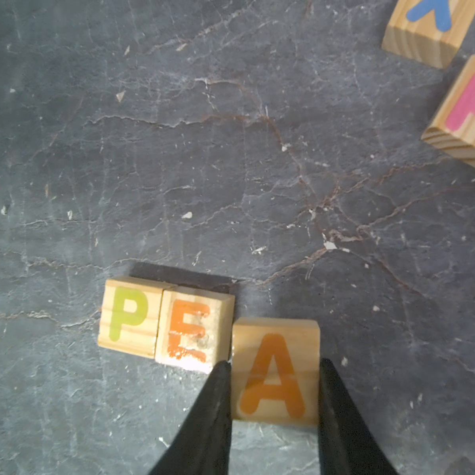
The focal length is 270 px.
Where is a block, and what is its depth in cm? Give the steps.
Position in the image: (274, 382)
Edge pixels: (231, 371), (318, 373)
Size in the image = √((318 − 231)² + (373 − 371)²) = 87 px
Actual size ≈ 2.7 cm
Distance = focal length × actual size / size in the image = 270 × 2.7 / 87 = 8.4 cm
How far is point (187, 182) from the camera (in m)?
0.137
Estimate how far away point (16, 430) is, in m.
0.145
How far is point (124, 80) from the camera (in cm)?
14.9
